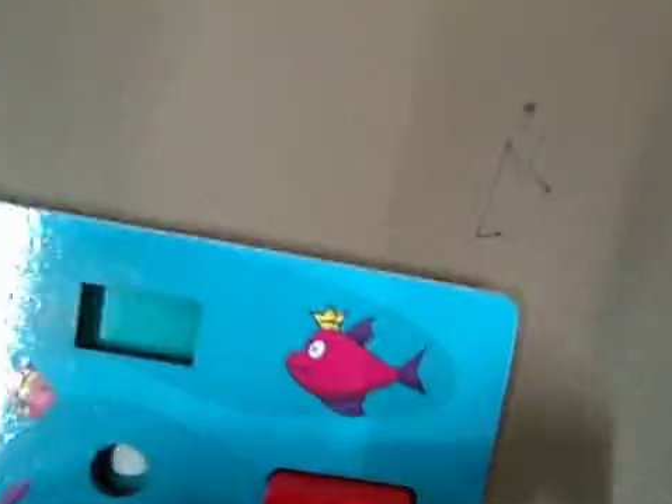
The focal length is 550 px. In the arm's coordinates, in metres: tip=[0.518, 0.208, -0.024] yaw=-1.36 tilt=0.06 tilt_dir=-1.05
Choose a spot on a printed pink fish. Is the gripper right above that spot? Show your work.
Printed pink fish: at (16, 492)
Where the gripper would land: (360, 475)
Error right in the picture: about -0.082 m
Error up in the picture: about 0.009 m (measured parallel to the ground, though from here the point appears below the landing spot)
Picture right, in the arm's axes = (cos(yaw), sin(yaw)) = (cos(-1.36), sin(-1.36)) = (0.209, -0.978)
Picture up, in the arm's axes = (-sin(yaw), cos(yaw)) = (0.978, 0.209)
Move = error right * picture right + error up * picture up = -0.082 * (0.209, -0.978) + 0.009 * (0.978, 0.209) = (-0.008, 0.082) m
New position = tip + move = (0.518, 0.208) + (-0.008, 0.082) = (0.510, 0.290) m
Distance to move = sqrt((-0.008)^2 + 0.082^2) = 0.082 m
Lined up (within 0.02 m)? 0.082 >= 0.02, so no
